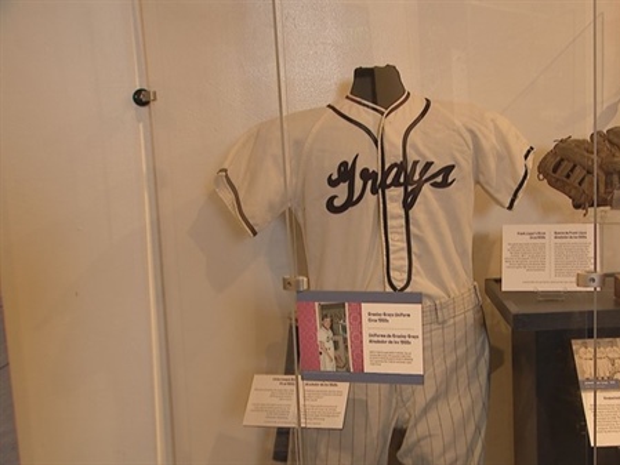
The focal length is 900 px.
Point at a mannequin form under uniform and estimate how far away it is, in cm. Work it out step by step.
Pixel: (377, 84)
Opposite edges: (354, 82), (405, 88)
Apparent span = √((405 − 354)² + (88 − 82)²) = 51 px
Real span ≈ 11.8 cm
Depth = focal length × real span ÷ apparent span = 900 × 11.8 ÷ 51 = 208.2 cm
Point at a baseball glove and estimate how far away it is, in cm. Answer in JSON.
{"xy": [606, 170], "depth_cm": 202.3}
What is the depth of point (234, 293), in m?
2.342
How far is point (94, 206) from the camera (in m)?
2.337
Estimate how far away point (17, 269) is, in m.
2.329
